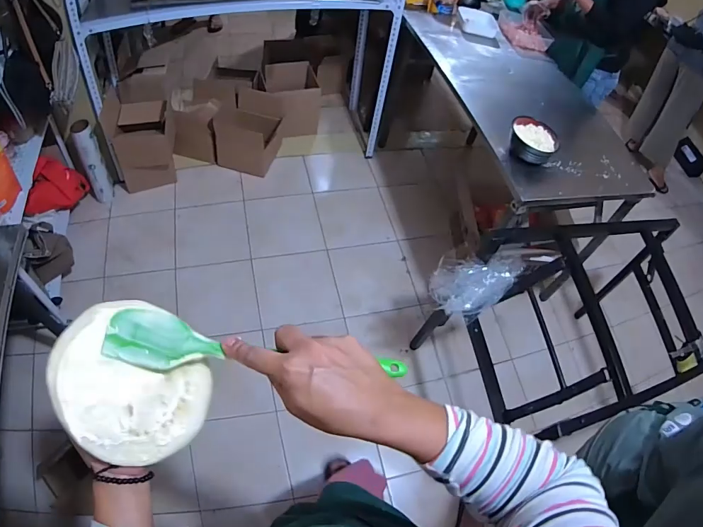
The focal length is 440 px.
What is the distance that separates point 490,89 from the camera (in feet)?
4.083

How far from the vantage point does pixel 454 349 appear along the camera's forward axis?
153.6cm

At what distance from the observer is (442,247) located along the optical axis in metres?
1.783

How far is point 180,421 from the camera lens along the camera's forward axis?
34.8 centimetres

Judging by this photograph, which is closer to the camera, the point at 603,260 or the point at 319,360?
the point at 319,360

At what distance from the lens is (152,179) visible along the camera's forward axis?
1665mm

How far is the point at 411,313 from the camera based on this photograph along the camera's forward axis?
1.596 m

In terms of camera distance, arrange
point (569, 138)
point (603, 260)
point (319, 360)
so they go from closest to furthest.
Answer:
point (319, 360)
point (569, 138)
point (603, 260)

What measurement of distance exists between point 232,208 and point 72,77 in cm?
85.3

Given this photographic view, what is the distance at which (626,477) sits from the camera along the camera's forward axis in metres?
0.559

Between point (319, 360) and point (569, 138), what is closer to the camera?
point (319, 360)

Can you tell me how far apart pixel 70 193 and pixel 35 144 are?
276mm

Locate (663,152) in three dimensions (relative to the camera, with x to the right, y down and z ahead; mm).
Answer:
(1935, -659, 2108)

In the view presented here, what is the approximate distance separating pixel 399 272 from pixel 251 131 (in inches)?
32.83

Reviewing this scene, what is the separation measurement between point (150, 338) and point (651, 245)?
131.1cm

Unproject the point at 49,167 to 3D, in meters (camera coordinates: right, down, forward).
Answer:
(-1.143, -0.358, 1.331)

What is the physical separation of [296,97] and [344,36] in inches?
34.74

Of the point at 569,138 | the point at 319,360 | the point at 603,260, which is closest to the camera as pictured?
the point at 319,360

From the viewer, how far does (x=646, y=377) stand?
1535 mm

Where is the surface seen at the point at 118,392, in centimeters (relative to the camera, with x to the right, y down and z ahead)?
(-20.4, 11.6, 33.3)

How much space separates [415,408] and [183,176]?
65.97 inches

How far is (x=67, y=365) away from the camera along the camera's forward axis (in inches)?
12.41
